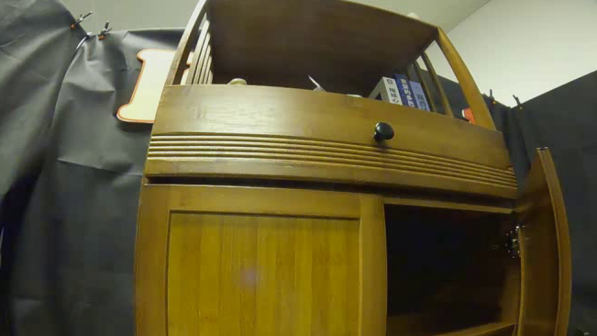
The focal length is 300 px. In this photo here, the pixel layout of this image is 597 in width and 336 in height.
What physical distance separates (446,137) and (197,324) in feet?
1.382

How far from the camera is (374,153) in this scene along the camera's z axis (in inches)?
13.80

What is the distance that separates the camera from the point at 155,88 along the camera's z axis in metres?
0.782

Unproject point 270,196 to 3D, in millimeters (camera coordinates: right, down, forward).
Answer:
(-29, 33, 302)

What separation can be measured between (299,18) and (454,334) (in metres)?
0.786

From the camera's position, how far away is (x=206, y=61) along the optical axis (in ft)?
2.165

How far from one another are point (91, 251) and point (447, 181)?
0.732 m

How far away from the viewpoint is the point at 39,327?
35.5 cm

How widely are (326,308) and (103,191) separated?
0.627m

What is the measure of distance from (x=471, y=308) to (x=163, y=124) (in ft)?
2.020

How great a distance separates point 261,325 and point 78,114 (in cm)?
77.1

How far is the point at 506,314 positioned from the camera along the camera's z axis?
34.3 centimetres

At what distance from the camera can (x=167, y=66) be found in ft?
2.701

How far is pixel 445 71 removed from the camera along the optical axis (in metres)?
0.903

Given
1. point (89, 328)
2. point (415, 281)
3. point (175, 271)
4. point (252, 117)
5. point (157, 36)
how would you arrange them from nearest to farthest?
point (175, 271) < point (252, 117) < point (89, 328) < point (415, 281) < point (157, 36)

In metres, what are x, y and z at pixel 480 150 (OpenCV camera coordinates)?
(0.289, -0.050, 0.406)

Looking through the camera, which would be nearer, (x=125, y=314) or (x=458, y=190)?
(x=458, y=190)

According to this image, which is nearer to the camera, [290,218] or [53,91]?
[290,218]

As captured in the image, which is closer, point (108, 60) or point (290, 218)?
point (290, 218)

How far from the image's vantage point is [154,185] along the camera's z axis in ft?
0.902

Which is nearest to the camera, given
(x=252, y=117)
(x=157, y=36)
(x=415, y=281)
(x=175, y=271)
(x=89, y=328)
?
(x=175, y=271)

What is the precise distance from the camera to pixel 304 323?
10.17 inches

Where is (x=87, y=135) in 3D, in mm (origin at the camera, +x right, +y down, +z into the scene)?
(-546, -135, 635)
